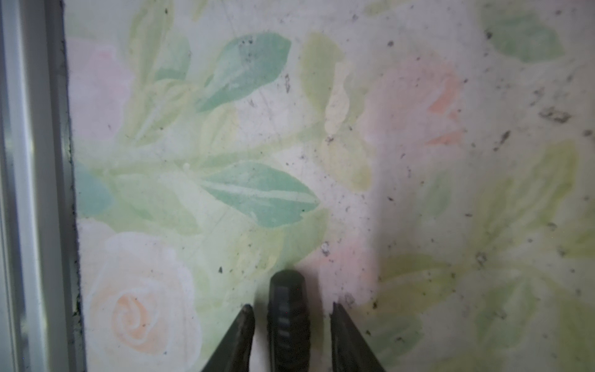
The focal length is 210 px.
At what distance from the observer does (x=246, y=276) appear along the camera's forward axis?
0.326 ft

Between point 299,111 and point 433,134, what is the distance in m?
0.060

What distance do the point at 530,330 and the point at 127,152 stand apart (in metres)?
0.202

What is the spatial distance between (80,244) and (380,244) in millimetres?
147

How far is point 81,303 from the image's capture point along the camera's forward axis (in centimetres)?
10.7

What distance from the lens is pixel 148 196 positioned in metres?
0.100

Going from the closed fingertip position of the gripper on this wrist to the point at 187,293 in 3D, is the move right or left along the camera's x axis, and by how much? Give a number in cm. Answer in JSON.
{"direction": "left", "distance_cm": 5.0}

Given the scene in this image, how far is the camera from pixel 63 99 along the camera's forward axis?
0.100 meters

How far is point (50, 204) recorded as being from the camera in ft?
0.344

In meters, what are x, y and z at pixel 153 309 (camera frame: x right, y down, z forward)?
(-0.069, 0.054, 0.103)

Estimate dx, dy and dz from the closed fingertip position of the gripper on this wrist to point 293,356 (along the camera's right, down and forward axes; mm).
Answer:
(1, 13, -8)

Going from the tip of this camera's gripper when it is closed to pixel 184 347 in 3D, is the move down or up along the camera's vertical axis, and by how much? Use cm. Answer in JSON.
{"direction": "down", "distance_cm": 2.2}

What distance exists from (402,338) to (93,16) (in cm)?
20.0

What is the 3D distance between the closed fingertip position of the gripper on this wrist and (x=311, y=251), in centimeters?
2.7

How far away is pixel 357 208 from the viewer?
9.5cm

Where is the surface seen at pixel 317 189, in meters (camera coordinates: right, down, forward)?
(0.012, -0.002, 0.095)

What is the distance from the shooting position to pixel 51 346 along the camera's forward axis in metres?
0.109

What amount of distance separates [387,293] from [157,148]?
12.5cm

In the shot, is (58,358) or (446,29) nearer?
(446,29)

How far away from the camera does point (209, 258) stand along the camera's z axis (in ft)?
0.328

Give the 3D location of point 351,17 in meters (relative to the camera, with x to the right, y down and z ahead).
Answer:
(0.026, -0.071, 0.090)

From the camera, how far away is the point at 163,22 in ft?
0.308
